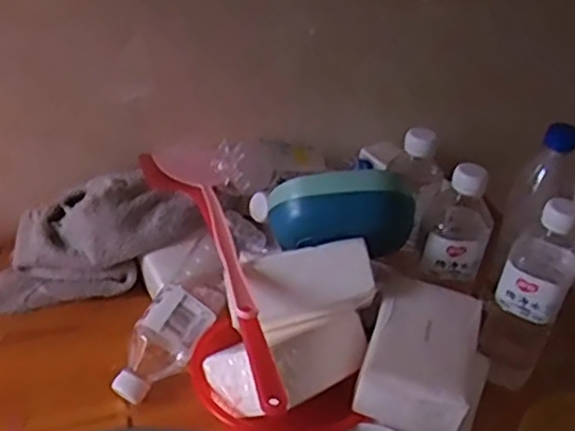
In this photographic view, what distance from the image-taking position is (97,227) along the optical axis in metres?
0.733

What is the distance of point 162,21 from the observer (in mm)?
843

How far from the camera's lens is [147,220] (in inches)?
29.26

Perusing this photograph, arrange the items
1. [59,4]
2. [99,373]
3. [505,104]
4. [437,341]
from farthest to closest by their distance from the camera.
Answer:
[505,104], [59,4], [99,373], [437,341]

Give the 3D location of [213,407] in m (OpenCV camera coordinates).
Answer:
(-0.064, 0.167, 0.592)

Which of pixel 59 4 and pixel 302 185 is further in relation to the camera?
pixel 59 4

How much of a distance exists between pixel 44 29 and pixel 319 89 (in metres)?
0.532

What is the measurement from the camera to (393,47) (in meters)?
0.980

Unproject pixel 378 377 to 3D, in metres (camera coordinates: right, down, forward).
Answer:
(0.075, 0.133, 0.558)

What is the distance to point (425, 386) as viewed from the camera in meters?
0.553

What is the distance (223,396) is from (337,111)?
716 millimetres

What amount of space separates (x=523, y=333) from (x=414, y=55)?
0.447 meters

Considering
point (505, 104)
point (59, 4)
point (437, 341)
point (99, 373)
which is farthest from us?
point (505, 104)

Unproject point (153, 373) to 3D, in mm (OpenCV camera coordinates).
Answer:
(-128, 151, 652)

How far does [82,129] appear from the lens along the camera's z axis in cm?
81.5

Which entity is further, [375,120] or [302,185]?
[375,120]

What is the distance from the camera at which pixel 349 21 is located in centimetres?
100.1

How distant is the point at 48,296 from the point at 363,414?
0.368 metres

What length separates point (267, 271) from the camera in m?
0.613

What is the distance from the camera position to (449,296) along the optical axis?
63.6 cm

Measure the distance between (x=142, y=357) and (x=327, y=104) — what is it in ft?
2.262

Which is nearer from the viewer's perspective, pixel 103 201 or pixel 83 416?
pixel 83 416

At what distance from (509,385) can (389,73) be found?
0.515 meters
